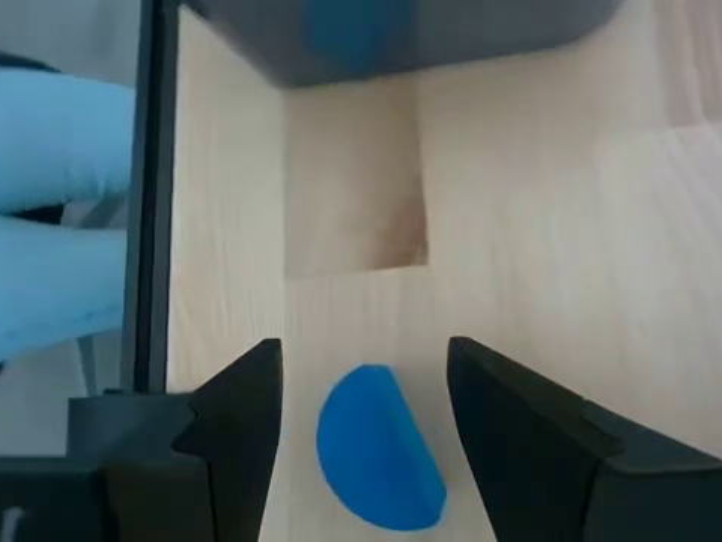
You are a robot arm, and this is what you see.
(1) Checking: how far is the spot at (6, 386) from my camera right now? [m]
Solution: Approximately 1.04 m
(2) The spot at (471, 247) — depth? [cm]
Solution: Approximately 14 cm
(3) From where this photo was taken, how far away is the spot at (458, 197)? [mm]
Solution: Approximately 149 mm
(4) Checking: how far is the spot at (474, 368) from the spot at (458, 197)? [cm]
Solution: Approximately 7 cm
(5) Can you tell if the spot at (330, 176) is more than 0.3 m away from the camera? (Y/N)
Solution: N
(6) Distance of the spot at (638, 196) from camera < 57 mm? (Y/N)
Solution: N
